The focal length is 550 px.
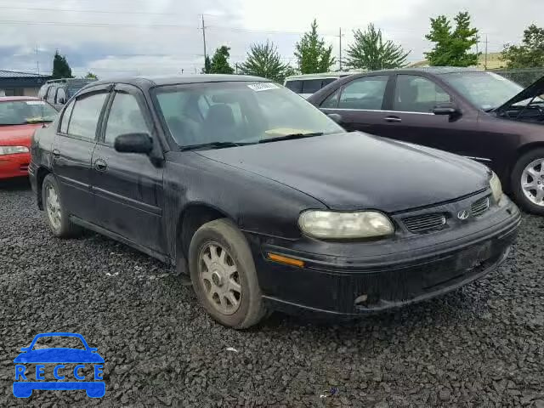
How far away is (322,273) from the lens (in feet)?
8.98

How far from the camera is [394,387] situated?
2664 millimetres

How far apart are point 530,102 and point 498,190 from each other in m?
2.87

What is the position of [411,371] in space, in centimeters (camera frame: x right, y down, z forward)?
(71, 85, 279)

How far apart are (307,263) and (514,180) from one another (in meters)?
3.84

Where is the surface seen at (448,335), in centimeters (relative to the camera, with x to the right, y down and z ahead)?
(101, 75, 315)

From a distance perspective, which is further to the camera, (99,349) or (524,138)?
(524,138)

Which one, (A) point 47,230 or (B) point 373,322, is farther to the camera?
(A) point 47,230

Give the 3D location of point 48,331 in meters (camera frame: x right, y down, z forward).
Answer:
(-1.39, 0.80, 3.41)

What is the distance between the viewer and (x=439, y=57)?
35062 mm

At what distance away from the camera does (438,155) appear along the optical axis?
12.3 ft

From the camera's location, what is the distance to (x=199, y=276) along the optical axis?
3477 mm

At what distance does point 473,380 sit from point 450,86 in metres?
4.53

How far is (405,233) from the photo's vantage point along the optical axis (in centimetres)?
283

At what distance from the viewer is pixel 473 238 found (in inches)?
119

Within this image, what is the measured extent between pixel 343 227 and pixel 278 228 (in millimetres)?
347

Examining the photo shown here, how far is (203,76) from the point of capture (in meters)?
4.46

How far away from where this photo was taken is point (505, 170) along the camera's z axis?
5840 millimetres

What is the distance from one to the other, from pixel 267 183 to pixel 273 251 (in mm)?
394

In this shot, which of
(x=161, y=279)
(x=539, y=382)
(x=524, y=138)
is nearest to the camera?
(x=539, y=382)

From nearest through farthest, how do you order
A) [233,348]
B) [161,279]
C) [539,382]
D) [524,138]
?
[539,382]
[233,348]
[161,279]
[524,138]

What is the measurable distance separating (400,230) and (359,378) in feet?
2.55

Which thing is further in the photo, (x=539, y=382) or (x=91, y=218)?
(x=91, y=218)
